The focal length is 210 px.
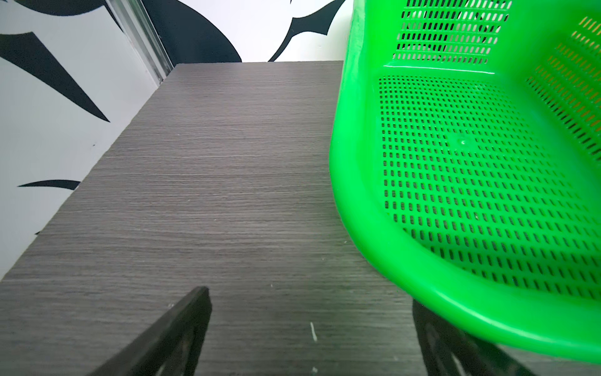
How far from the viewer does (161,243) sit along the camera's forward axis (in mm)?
171

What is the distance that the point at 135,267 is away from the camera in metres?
0.16

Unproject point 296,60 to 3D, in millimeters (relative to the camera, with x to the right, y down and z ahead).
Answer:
(-17, -207, 385)

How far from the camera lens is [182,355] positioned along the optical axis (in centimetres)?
8.0

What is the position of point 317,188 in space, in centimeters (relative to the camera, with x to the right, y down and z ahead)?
(1.1, 0.7, 19.8)

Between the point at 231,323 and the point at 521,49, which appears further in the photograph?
the point at 521,49

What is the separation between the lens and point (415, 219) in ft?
0.56

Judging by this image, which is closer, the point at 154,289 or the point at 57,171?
the point at 154,289

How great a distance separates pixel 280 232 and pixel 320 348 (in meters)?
0.08

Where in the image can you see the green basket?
(357, 195)

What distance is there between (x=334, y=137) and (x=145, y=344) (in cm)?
9.7

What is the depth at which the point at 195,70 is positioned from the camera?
372 mm

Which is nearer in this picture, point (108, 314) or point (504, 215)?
point (108, 314)

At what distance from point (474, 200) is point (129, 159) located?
351mm

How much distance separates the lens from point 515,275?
14.6cm

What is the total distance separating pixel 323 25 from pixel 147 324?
0.41 meters

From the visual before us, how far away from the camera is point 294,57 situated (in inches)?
15.07

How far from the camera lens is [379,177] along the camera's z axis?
0.20m
